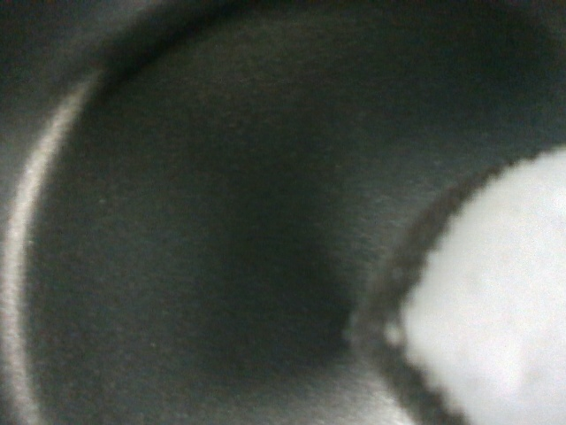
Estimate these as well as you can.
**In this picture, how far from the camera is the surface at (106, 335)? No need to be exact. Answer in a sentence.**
The surface at (106, 335) sits 14 cm from the camera.

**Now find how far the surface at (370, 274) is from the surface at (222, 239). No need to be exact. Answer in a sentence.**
In the real scene, the surface at (222, 239) and the surface at (370, 274) are separated by 4 cm, point to point.

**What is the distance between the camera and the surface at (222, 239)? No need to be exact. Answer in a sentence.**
The estimated depth of the surface at (222, 239) from the camera is 14 cm.

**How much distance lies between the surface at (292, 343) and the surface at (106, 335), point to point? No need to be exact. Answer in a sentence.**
Measured point to point, the surface at (292, 343) and the surface at (106, 335) are 5 cm apart.

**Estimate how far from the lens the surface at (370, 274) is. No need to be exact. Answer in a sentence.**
The surface at (370, 274) appears at a camera distance of 14 cm.

